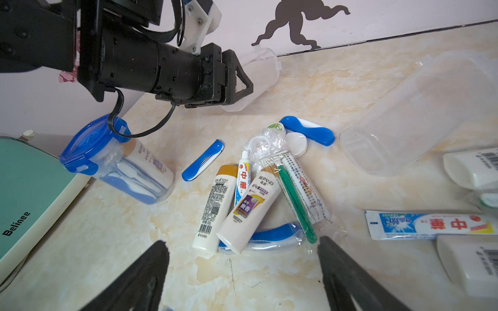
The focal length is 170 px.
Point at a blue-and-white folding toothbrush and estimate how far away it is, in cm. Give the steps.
Position in the image: (205, 160)
Edges: (184, 179), (222, 143)
Size in the image = sqrt((222 - 184)^2 + (179 - 143)^2) = 52 px
Actual size ≈ 9.7 cm
Distance from the camera = focal length * actual size / size in the image = 170 * 9.7 / 52 = 31.7 cm
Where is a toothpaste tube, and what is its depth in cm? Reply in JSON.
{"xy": [389, 226], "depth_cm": 18.3}
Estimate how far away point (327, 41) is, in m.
0.452
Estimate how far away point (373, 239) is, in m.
0.186
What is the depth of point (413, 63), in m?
0.309
